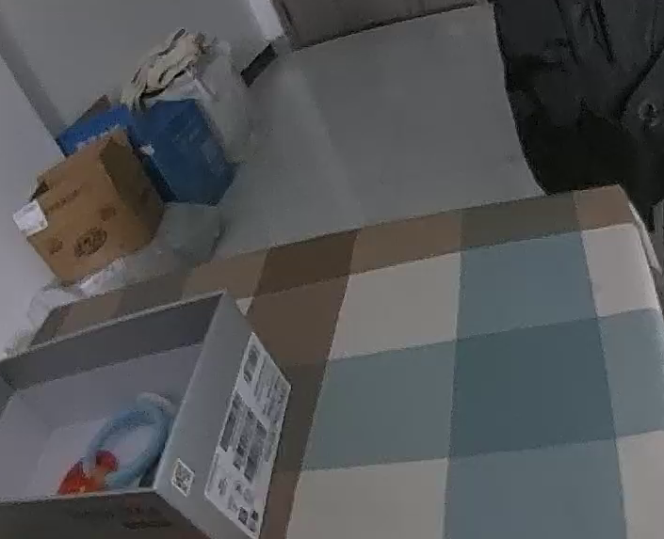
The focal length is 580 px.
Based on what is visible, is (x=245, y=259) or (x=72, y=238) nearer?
(x=245, y=259)

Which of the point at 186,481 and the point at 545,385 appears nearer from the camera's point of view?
the point at 186,481

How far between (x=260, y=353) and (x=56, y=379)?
133 millimetres

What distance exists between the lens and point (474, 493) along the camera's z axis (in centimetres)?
18.7

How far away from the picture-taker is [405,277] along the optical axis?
0.298 m

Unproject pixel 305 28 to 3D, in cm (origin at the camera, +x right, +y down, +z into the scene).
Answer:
(-14.7, -109.0, 246.5)

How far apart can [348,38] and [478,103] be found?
114.9cm

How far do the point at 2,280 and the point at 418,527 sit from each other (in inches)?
47.98

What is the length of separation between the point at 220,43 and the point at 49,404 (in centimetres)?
146.8

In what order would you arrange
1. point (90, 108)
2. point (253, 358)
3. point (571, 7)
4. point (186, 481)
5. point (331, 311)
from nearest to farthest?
point (186, 481)
point (253, 358)
point (331, 311)
point (571, 7)
point (90, 108)

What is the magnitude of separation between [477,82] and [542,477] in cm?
152.0

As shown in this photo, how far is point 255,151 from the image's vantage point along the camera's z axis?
168.9cm

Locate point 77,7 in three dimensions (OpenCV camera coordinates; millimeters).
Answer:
(-748, -788, 1457)

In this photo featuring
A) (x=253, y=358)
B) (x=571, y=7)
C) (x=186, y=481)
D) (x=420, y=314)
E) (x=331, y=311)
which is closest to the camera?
(x=186, y=481)

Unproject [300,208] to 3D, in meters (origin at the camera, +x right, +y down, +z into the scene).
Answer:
(-0.071, -0.139, 1.312)

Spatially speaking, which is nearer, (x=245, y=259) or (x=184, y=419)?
(x=184, y=419)

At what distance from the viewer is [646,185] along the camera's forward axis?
0.421m

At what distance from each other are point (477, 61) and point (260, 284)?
155.1cm

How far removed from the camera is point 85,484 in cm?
26.8

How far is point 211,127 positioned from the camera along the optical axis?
1.516m

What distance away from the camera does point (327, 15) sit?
2400 mm

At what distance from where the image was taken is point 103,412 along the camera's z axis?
0.998 ft

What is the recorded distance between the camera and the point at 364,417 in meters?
0.236
